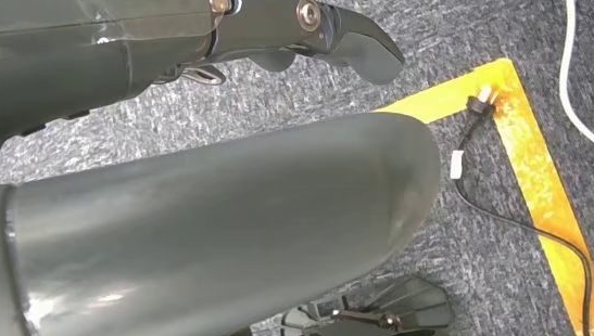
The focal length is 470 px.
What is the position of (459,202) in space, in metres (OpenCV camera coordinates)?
(0.183, 0.039, 0.538)

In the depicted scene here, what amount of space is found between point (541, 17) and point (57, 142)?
740 millimetres

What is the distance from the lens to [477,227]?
1.727 ft

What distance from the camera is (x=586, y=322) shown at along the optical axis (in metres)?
0.473

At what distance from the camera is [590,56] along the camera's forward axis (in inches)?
20.13

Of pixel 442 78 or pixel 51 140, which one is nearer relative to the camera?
pixel 442 78

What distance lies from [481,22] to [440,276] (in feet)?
0.971

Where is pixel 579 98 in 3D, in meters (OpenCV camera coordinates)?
(0.295, -0.073, 0.509)

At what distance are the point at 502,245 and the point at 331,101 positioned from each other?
0.263m

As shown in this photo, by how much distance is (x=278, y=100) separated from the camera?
639 mm

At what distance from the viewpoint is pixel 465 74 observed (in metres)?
0.557

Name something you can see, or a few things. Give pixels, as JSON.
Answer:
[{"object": "white cable", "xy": [583, 129]}]

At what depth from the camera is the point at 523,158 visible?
0.519 m

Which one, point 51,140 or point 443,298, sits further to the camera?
point 51,140

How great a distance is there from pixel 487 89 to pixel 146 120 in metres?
0.482

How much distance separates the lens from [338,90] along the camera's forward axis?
1.992ft

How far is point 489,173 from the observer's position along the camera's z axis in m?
0.530
